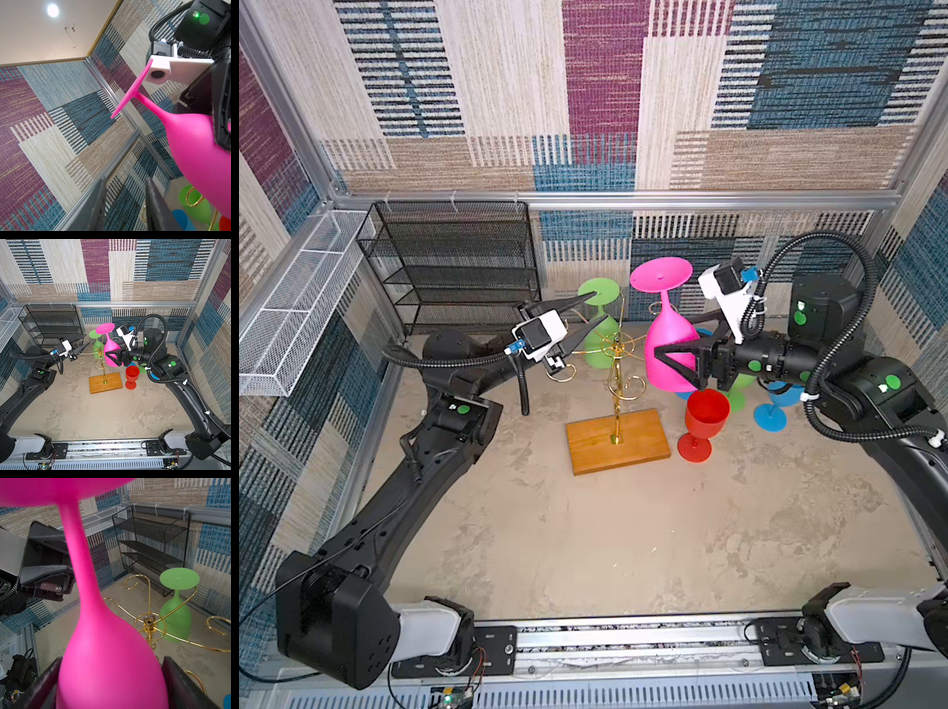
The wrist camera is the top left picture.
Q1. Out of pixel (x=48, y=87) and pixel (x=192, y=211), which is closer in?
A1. pixel (x=192, y=211)

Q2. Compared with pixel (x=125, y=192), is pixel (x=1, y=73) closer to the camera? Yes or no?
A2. yes

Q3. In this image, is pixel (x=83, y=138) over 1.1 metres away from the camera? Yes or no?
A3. no

